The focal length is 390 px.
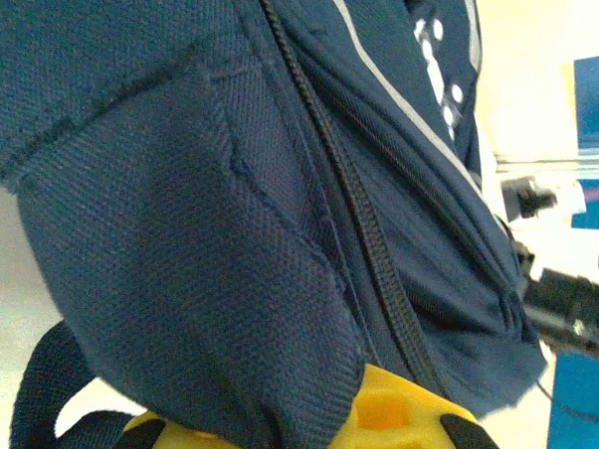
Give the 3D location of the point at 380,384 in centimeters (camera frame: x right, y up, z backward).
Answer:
(1.5, -3.0, -7.3)

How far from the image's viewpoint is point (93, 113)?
0.215ft

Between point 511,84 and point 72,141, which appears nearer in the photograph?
point 72,141

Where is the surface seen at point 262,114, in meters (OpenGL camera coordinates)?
(-0.007, 0.021, -0.076)

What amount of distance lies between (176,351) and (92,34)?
56 millimetres

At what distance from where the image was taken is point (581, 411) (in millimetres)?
618

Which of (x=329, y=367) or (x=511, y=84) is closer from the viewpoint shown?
(x=329, y=367)

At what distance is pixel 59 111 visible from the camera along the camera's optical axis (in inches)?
2.51

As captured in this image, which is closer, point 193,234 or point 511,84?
point 193,234

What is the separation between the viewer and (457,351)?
0.169 meters

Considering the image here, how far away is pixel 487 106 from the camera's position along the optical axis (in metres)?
0.651

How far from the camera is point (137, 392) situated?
6.4 centimetres

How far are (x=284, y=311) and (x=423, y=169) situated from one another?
100mm

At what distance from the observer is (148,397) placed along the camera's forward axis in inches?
2.53

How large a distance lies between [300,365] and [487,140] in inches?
30.82

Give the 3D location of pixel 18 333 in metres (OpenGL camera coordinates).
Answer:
(-0.106, -0.041, -0.145)

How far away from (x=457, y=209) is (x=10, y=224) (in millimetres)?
170

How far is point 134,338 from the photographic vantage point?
0.063 m

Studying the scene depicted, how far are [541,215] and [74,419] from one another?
1.105ft

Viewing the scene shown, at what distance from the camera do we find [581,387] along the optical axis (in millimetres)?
626
